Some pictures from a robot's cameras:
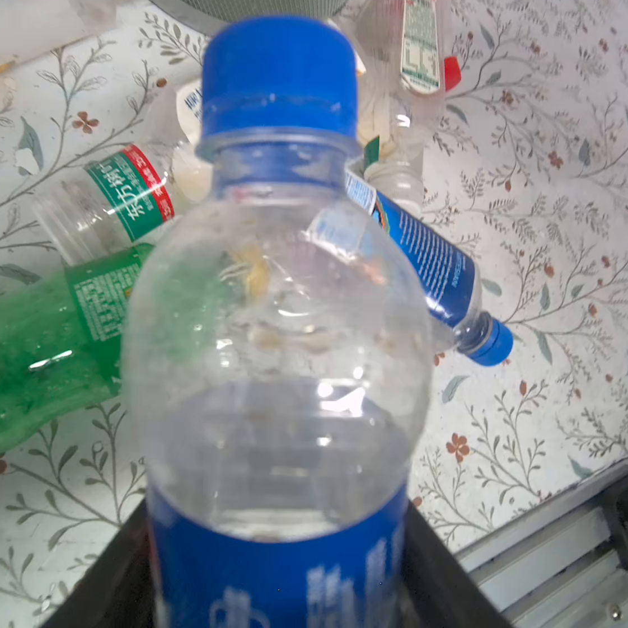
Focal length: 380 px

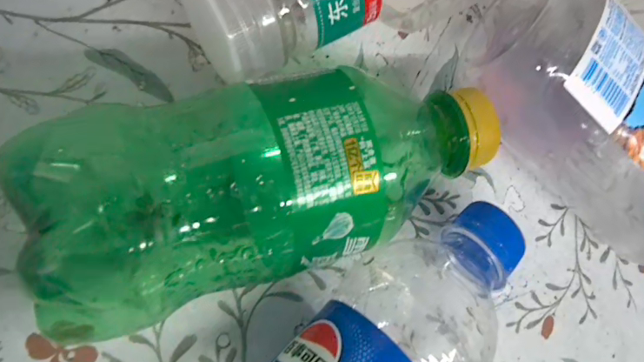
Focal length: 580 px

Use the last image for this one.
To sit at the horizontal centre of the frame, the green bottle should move right.
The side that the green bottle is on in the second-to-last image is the left.
